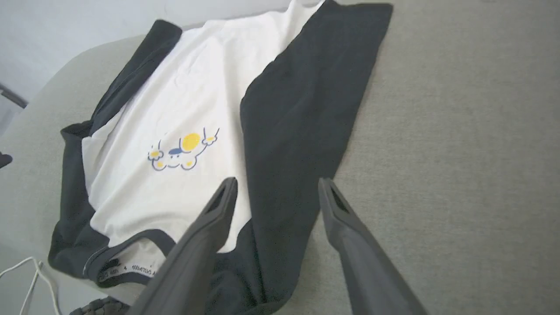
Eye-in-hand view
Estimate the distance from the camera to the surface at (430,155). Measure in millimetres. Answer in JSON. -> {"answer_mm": 161}
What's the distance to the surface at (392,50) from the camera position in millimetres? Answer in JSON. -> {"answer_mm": 216}
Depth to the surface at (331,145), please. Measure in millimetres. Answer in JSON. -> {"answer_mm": 183}
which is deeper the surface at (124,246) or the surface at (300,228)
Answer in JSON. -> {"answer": "surface at (124,246)"}
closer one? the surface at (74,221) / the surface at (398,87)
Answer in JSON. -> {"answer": "surface at (398,87)"}
